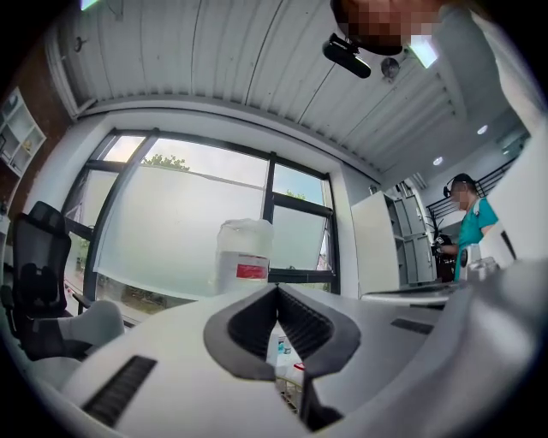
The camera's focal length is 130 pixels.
The distance from the camera to the spot at [205, 219] is 3.7 feet.
Seen from the camera, of the spot at [279, 277] and the spot at [308, 244] the further one is the spot at [308, 244].
The actual distance between the spot at [308, 244] and the spot at [279, 277] is close to 1.9 feet.
Of the spot at [284, 136] and the spot at [221, 244], the more distant from the viewpoint is the spot at [284, 136].
The spot at [193, 156] is at a depth of 4.2 feet.
The distance from the camera to the spot at [201, 174] is 4.1 feet.
